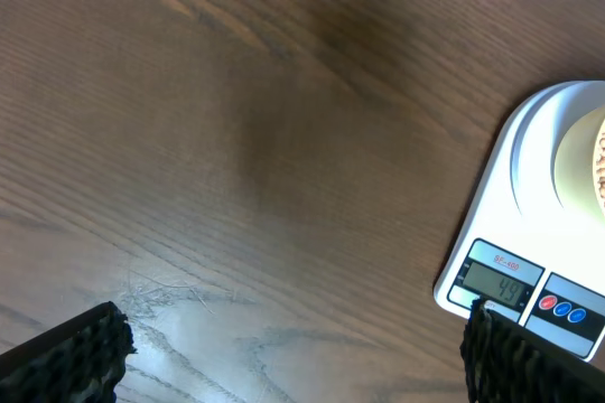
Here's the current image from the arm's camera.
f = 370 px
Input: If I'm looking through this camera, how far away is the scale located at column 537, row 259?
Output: The scale located at column 537, row 259 is at a depth of 28.6 centimetres.
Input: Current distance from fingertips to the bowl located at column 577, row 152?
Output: Measured from the fingertips, the bowl located at column 577, row 152 is 25.0 centimetres away.
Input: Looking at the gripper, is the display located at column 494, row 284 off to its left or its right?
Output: Relative to the gripper, the display located at column 494, row 284 is on the right.
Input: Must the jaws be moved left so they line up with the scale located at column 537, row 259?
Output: Nope.
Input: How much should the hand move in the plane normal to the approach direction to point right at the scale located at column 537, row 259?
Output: Aligning the claw with the scale located at column 537, row 259 in the gripper's own frame takes 18.9 centimetres right and 9.4 centimetres down.
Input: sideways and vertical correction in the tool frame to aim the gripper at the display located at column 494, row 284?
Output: The in-plane displacement from the gripper axis to the display located at column 494, row 284 amounts to 15.3 centimetres right and 11.1 centimetres down.
